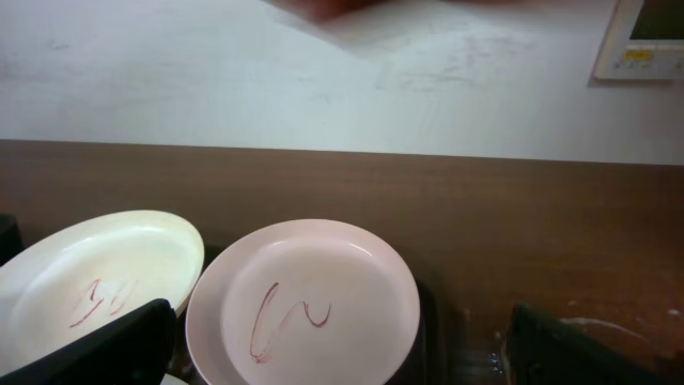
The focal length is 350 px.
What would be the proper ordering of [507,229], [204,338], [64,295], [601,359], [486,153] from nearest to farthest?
[601,359] < [204,338] < [64,295] < [507,229] < [486,153]

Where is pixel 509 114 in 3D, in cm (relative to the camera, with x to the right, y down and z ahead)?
(25.8, -11.5, 52.3)

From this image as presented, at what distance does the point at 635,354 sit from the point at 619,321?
0.031 metres

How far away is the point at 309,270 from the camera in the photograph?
32.4 centimetres

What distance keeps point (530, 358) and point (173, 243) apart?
35.4cm

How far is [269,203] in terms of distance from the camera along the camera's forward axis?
0.455m

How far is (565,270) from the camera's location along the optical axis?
1.121ft

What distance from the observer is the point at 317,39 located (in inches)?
19.70

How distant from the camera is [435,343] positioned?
10.72 inches

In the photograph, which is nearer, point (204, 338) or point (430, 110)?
point (204, 338)

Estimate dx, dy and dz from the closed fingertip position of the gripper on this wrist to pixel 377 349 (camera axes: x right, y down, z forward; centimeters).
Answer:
(2.9, 8.3, 16.2)

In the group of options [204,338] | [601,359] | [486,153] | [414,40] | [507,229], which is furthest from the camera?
[486,153]

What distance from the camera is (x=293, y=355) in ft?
0.838

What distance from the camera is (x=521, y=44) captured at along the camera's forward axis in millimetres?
473

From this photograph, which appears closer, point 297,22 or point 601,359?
point 601,359

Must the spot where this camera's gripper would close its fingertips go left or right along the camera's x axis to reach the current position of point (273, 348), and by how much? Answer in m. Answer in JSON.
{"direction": "left", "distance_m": 0.050}

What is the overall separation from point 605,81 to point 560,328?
0.553 m

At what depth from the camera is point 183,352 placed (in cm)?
26.7

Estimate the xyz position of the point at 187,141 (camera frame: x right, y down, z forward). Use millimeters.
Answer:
(-263, -86, 602)

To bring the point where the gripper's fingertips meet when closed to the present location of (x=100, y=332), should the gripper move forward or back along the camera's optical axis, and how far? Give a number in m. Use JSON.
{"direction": "back", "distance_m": 0.022}

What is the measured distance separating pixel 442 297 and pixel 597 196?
0.998ft

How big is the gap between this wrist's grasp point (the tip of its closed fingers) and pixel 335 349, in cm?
18.5

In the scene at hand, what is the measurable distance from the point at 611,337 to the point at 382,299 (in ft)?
0.606

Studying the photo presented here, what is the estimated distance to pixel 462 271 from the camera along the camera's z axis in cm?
34.3

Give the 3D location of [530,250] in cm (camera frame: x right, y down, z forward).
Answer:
(20.5, 6.4, 36.8)

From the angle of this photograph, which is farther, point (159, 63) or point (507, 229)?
point (159, 63)

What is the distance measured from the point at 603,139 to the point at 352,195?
39.9 centimetres
